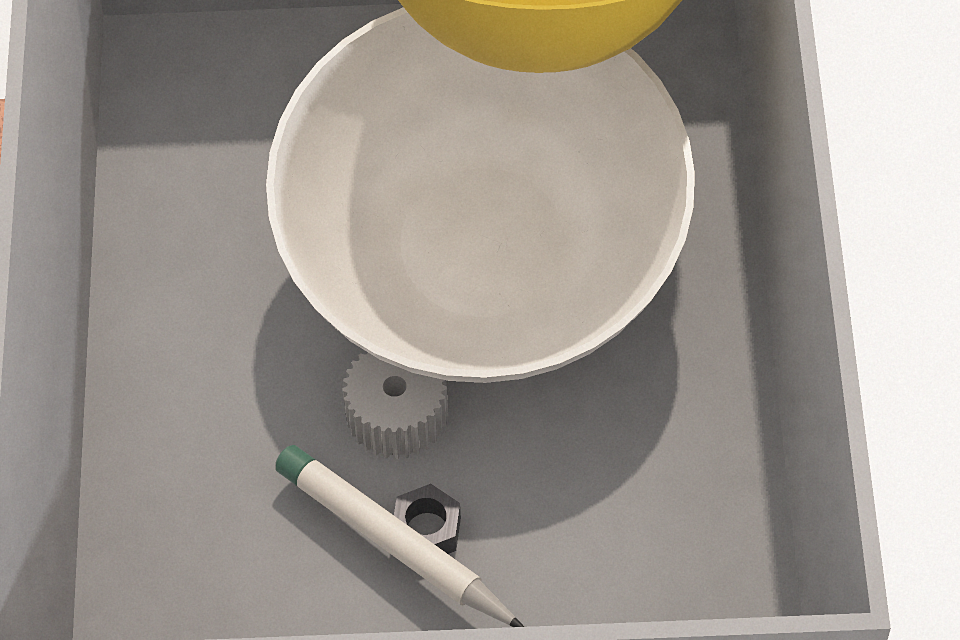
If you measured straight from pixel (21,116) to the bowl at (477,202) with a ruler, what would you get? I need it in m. about 0.223 m
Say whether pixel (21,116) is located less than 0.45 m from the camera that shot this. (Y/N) N
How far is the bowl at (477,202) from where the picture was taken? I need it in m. about 1.096 m
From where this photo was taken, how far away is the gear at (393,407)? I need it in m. about 1.045 m
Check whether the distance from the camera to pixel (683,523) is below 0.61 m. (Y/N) N
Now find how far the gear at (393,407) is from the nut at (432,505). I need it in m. about 0.043 m
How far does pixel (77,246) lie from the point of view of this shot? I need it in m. about 1.074 m
